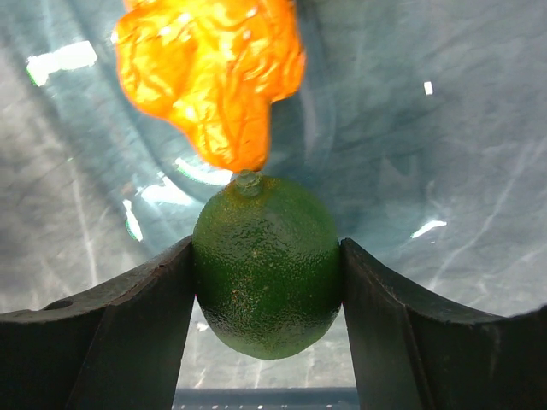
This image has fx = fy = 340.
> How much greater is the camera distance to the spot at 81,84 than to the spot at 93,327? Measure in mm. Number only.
101
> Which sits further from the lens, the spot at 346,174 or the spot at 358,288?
spot at 346,174
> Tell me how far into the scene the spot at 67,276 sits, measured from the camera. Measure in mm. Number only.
236
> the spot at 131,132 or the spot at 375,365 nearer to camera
spot at 375,365
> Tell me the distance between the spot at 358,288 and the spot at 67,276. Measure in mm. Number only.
219
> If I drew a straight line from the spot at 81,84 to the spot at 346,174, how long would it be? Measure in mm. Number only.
140
